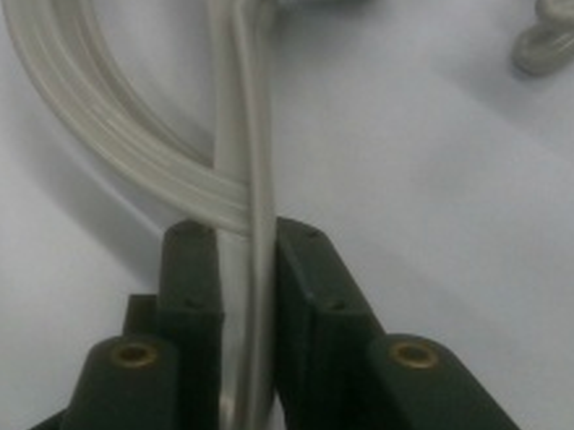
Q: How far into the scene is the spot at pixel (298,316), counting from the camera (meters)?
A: About 0.076 m.
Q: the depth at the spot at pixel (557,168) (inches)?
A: About 5.5 in.
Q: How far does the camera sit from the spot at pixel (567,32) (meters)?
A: About 0.135 m.
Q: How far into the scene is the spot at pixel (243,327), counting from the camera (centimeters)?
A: About 9.0 cm.
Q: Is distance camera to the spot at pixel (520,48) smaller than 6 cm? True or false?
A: False.
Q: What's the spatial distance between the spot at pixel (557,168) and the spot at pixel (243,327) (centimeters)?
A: About 8.9 cm.
